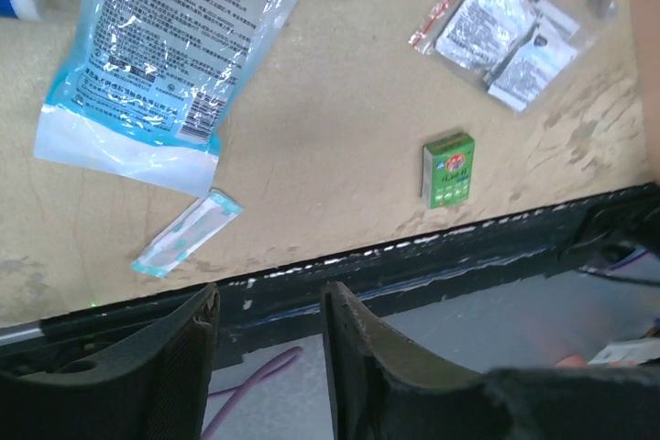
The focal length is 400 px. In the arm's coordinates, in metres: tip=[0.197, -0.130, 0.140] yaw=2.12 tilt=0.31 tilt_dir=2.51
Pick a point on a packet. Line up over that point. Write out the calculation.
Packet: pixel (167, 55)
Going straight down, the gripper lands at: (225, 129)
Error right in the image ≈ -0.025 m
Error up in the image ≈ 0.053 m
Image right, in the arm's axes = (cos(yaw), sin(yaw)) = (cos(2.12), sin(2.12)) = (-0.522, 0.853)
Image up, in the arm's axes = (-sin(yaw), cos(yaw)) = (-0.853, -0.522)
Move = error right · image right + error up · image up = -0.025 · (-0.522, 0.853) + 0.053 · (-0.853, -0.522) = (-0.032, -0.049) m
Goal = tip + move = (0.197, -0.130) + (-0.032, -0.049) = (0.165, -0.179) m
Distance to move = √((-0.032)² + (-0.049)²) = 0.059 m
Lined up to begin with (within 0.02 m)? 0.059 ≥ 0.02, so no
